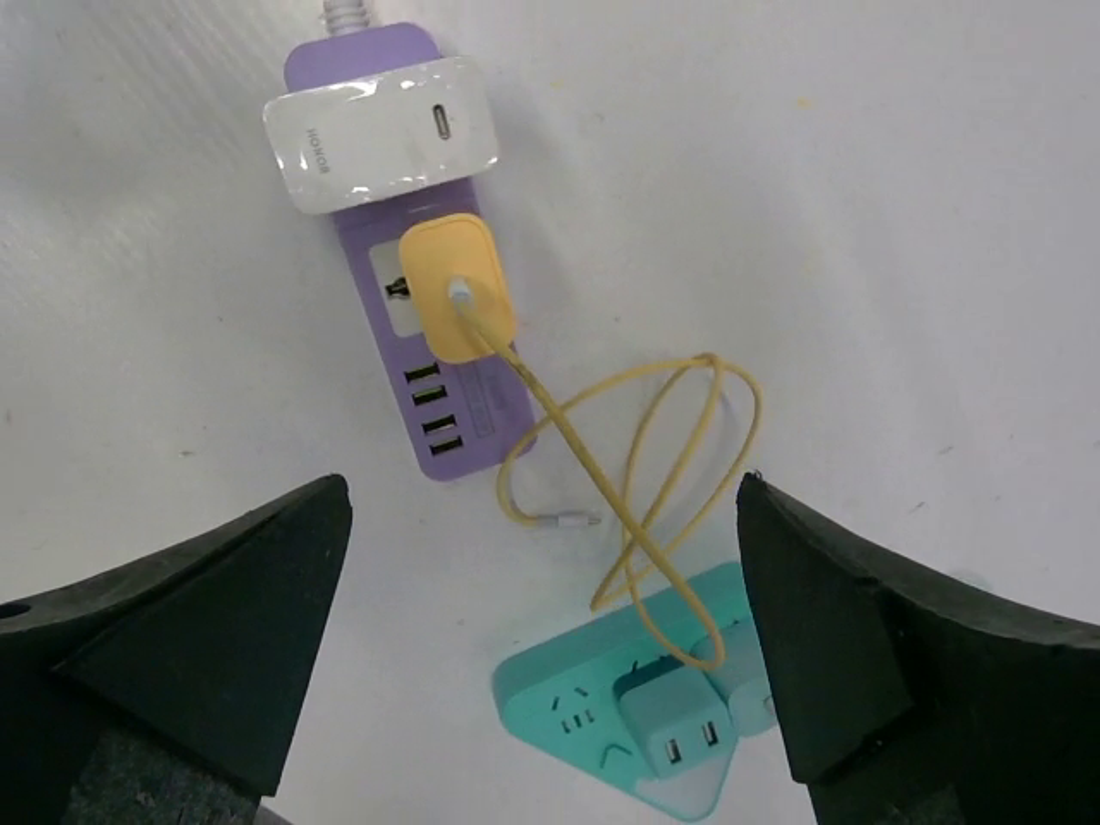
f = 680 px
Question: What's the camera depth reading for the teal power strip at 559,688?
a: 0.494 m
b: 0.324 m
Answer: b

Question: What's the camera depth reading for the white charger?
a: 0.788 m
b: 0.360 m
c: 0.164 m
d: 0.075 m
Answer: c

Question: What's the camera depth reading for the purple power strip at 471,413?
a: 0.257 m
b: 0.170 m
c: 0.388 m
Answer: a

Question: Need to know how long the white charger is before moving on.
a: 0.053 m
b: 0.031 m
c: 0.018 m
Answer: a

